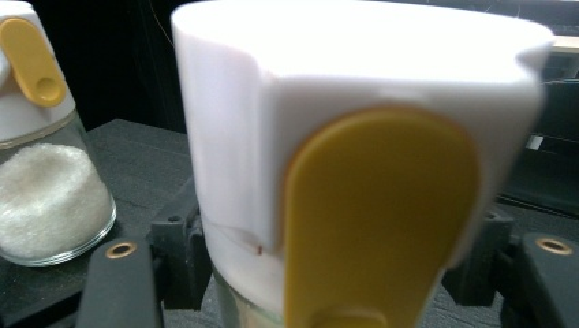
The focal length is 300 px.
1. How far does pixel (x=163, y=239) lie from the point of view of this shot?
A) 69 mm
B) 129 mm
A
